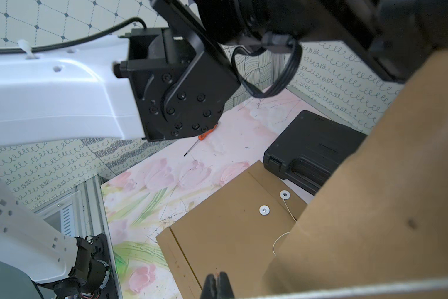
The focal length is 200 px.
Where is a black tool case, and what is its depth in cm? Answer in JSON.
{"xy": [317, 142], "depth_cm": 47.9}
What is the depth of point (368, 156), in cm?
7.4
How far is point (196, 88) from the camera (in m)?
0.137
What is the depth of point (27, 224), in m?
0.263
